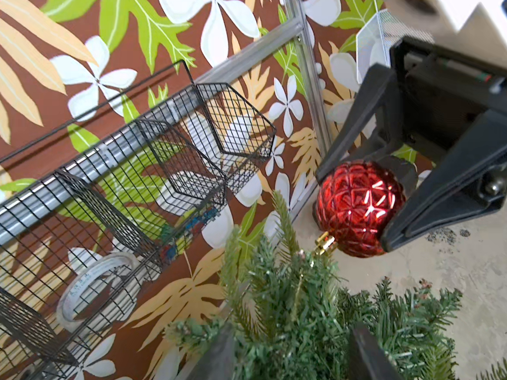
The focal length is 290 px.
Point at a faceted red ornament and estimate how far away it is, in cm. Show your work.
Location: (361, 192)
Endpoints: (340, 249), (375, 163)
Span in the image = √((375 − 340)² + (249 − 163)²) = 93 px
Real span ≈ 5.1 cm
Distance from the camera = focal length × real span / span in the image = 290 × 5.1 / 93 = 15.9 cm
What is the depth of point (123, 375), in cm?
46.9
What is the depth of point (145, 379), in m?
0.503
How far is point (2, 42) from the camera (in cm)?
31.0
